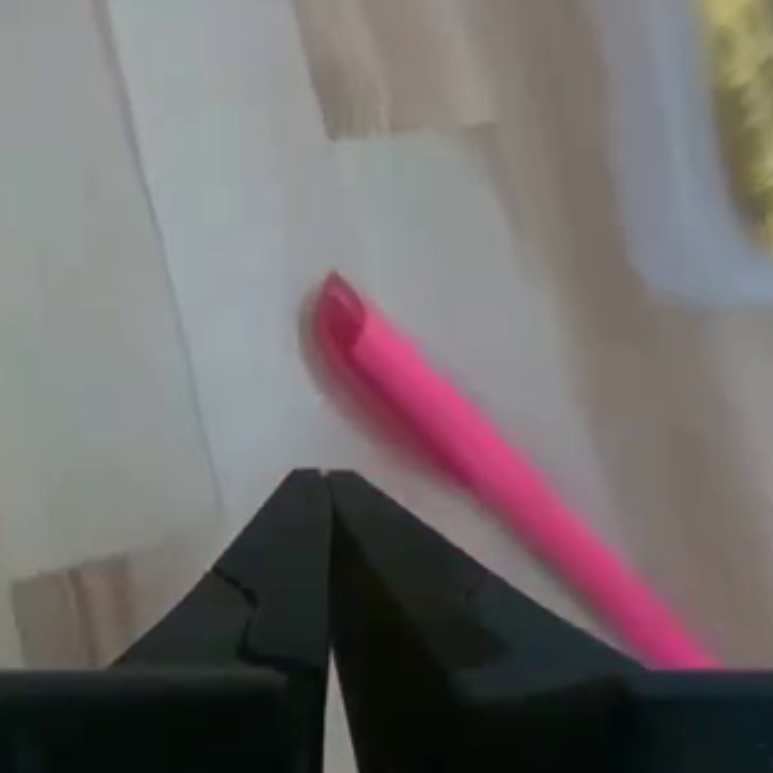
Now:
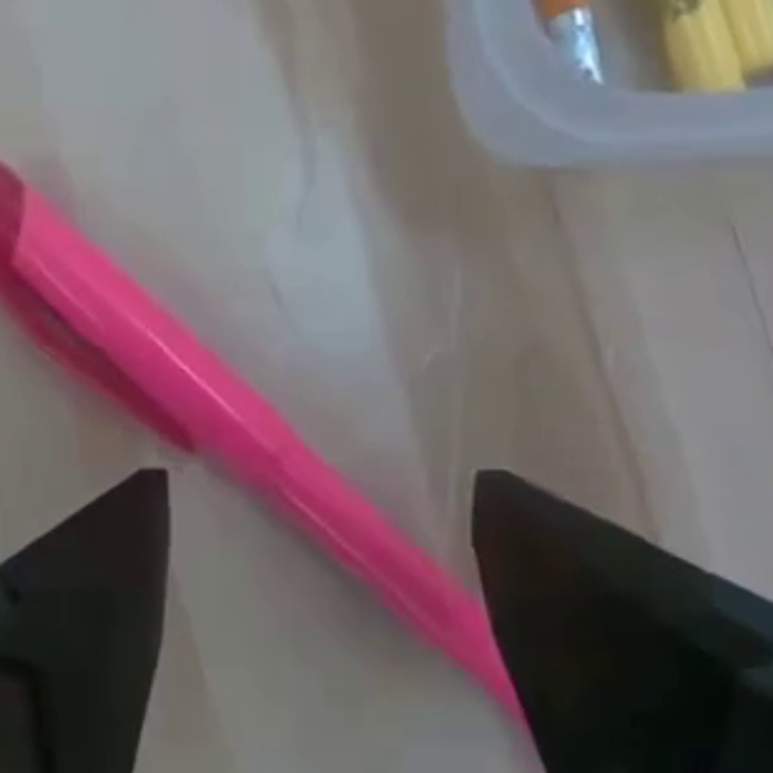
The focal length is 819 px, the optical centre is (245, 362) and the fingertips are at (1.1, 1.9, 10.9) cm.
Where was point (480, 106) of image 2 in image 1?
[659, 264]
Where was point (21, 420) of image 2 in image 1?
[340, 463]
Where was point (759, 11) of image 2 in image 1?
out of view
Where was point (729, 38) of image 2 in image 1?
out of view
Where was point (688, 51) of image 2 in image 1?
out of view
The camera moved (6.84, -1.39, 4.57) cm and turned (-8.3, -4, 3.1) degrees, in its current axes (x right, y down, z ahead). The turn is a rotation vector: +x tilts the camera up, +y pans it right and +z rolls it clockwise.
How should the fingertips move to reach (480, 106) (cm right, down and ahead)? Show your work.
Same point in image 1: (659, 264)
Lens distortion: small
With the camera's turn undone = (659, 264) rotated by (8.3, 4, -3.1) degrees = (738, 108)
Parallax in x = 738 − 480 = 258 px
Pixels from centre = 738 − 245 = 493 px
Depth = (focal length × move right − pixels from centre × move ahead) / parallax = (819 × 6.84 − 493 × 4.57) / 258 = (5601.96 − 2253.01) / 258 = 3348.95 / 258 = 13.0 cm
Right of the camera = (x − centre x) × depth / focal length = (480 − 245) × 13.0 / 819 = 3.7 cm
Down from the camera = (y − centre y) × depth / focal length = (106 − 362) × 13.0 / 819 = -4.1 cm
From the fingertips = (right, down, depth) − fingertips = (3.7, -4.1, 13.0) − (1.1, 1.9, 10.9) = (2.6, -6.0, 2.1) cm
Between the fingers? no
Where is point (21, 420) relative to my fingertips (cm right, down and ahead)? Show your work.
Same point in image 1: (340, 463)
Lens distortion: small
With the camera's turn undone = (340, 463) rotated by (8.3, 4, -3.1) degrees = (400, 337)
Parallax in x = 400 − 21 = 379 px
Pixels from centre = 400 − 245 = 155 px
Depth = (focal length × move right − pixels from centre × move ahead) / parallax = (819 × 6.84 − 155 × 4.57) / 379 = (5601.96 − 708.35) / 379 = 4893.61 / 379 = 12.9 cm
Right of the camera = (x − centre x) × depth / focal length = (21 − 245) × 12.9 / 819 = -3.5 cm
Down from the camera = (y − centre y) × depth / focal length = (420 − 362) × 12.9 / 819 = 0.9 cm
From the fingertips = (right, down, depth) − fingertips = (-3.5, 0.9, 12.9) − (1.1, 1.9, 10.9) = (-4.6, -1.0, 2.0) cm
Between the fingers? no
